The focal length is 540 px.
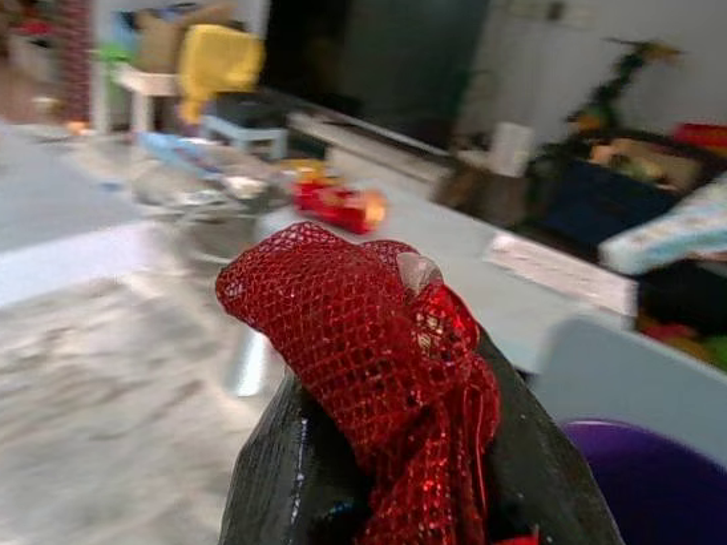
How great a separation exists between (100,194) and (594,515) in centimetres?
46.9

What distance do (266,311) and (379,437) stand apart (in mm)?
21

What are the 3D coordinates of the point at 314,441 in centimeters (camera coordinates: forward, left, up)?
(6.3, 0.6, -2.0)

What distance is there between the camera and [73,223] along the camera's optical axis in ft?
1.307

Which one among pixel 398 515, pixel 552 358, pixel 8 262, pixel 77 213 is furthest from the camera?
pixel 552 358

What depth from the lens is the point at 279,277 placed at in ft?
0.225

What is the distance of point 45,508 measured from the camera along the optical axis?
925 mm

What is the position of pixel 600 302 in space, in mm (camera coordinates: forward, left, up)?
(1104, -476, -61)

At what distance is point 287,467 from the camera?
6.1 centimetres

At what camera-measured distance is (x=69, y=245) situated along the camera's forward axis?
14.77 inches

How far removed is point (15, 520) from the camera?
2.946ft

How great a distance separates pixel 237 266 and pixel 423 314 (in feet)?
0.088

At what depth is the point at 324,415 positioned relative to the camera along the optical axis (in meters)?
0.066

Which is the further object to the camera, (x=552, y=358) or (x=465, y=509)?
(x=552, y=358)

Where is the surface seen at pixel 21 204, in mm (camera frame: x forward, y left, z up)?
(406, 260, 52)

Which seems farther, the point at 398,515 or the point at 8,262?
the point at 8,262

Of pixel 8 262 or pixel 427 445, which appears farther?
pixel 8 262

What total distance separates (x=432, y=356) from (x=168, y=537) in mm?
1039

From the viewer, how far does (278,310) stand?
67 millimetres

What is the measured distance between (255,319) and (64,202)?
0.422 metres

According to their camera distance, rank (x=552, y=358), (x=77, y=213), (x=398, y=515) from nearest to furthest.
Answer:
(x=398, y=515), (x=77, y=213), (x=552, y=358)

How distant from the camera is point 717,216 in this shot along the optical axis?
4.399ft
